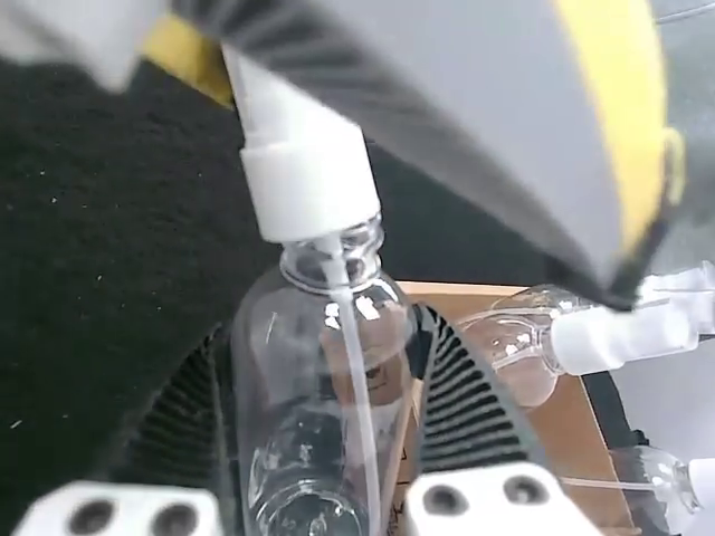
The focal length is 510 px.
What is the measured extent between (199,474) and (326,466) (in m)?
0.036

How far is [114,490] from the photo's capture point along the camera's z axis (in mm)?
76

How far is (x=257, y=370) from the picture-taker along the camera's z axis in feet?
0.342

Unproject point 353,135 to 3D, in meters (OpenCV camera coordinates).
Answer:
(0.000, -0.022, 0.089)

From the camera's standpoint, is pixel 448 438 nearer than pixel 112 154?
Yes

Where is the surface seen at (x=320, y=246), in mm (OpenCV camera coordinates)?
(-6, -3, 91)

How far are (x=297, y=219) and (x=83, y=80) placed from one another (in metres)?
0.201

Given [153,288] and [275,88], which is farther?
[153,288]

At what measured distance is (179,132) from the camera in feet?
0.842

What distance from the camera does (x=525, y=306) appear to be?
22.4 cm

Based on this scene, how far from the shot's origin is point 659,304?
17.1 cm

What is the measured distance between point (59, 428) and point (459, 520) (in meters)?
0.152

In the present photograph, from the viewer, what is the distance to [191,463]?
0.088 meters

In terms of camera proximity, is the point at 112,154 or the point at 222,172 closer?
the point at 112,154

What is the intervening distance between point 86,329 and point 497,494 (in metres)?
0.166

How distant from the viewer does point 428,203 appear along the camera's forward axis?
375 millimetres

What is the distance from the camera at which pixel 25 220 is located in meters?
0.193

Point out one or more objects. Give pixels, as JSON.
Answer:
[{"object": "clear bottle", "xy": [318, 391]}]
